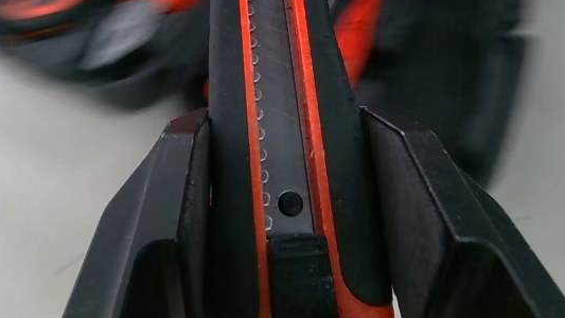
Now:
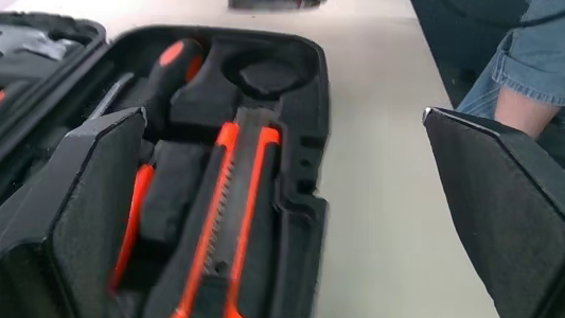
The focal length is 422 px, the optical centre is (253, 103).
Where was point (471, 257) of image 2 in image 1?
on the gripper
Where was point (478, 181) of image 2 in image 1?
on the gripper
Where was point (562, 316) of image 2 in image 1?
on the gripper
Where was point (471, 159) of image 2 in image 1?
on the gripper
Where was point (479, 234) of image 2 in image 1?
on the gripper
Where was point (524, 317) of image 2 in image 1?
on the gripper
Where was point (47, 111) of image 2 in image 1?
out of view
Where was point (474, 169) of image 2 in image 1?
on the gripper
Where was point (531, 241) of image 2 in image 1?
on the gripper
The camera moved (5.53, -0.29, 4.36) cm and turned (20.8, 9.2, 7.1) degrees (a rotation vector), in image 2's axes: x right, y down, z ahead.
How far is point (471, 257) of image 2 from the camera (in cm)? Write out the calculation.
Match in image 1: it moves with the camera, so can't triangulate
Depth ≈ 8.2 cm
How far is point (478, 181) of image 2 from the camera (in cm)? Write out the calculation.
Match in image 1: it moves with the camera, so can't triangulate
Depth ≈ 8.0 cm
